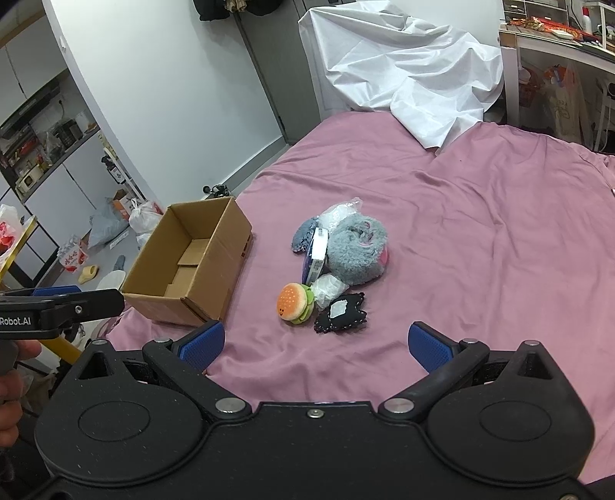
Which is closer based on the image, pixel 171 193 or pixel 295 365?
pixel 295 365

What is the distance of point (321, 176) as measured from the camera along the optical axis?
1.882 feet

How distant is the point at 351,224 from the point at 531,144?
0.436 metres

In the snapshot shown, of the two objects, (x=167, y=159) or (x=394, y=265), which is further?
(x=167, y=159)

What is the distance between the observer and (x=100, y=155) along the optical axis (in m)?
1.787

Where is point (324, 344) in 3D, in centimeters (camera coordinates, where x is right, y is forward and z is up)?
(1.0, 32.2, -10.4)

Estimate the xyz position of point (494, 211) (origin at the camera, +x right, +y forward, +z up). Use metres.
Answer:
(0.254, 0.348, 0.059)

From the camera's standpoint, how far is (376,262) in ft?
1.080

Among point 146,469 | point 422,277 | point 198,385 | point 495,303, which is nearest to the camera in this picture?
point 146,469

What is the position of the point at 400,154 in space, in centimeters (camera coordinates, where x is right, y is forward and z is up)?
(17.3, 54.4, 20.3)

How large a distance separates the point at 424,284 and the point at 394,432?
305 millimetres

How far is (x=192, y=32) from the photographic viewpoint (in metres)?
1.074

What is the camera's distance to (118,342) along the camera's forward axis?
42.3cm

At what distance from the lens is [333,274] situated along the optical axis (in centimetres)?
36.2

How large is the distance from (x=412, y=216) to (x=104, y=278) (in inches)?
70.46

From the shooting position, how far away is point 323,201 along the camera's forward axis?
0.512 meters

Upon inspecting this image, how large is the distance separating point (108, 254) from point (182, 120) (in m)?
1.114

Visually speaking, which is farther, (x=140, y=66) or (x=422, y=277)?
(x=140, y=66)

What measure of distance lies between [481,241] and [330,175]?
12.93 inches

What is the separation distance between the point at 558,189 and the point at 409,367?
396 mm

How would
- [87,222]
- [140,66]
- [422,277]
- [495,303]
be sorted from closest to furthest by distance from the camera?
[495,303] → [422,277] → [140,66] → [87,222]

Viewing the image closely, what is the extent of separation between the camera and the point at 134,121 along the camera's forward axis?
107.3 cm

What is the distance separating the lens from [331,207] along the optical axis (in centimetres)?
44.9
